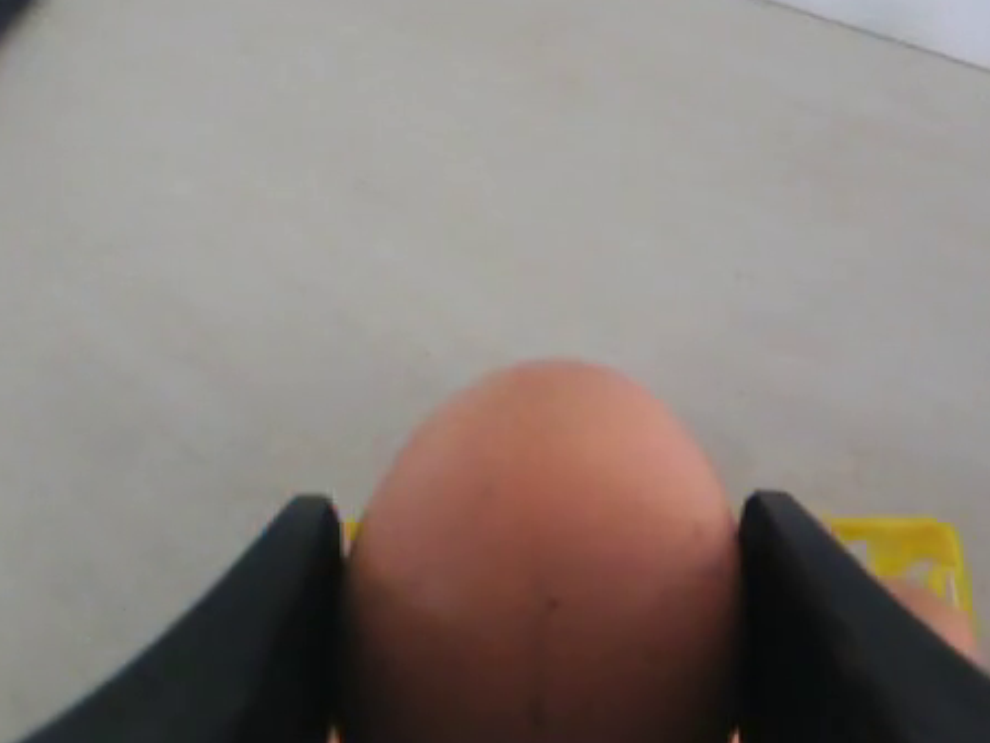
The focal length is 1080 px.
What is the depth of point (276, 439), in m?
0.411
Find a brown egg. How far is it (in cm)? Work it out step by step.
Position in the image: (541, 602)
Opposite edges: (345, 609), (737, 609)
Size in pixels = 737 - 345 = 392 px
True size: about 3.7 cm
Depth = focal length * true size / size in pixels = 1080 * 3.7 / 392 = 10.2 cm
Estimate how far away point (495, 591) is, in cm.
9.6
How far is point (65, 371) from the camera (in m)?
0.452
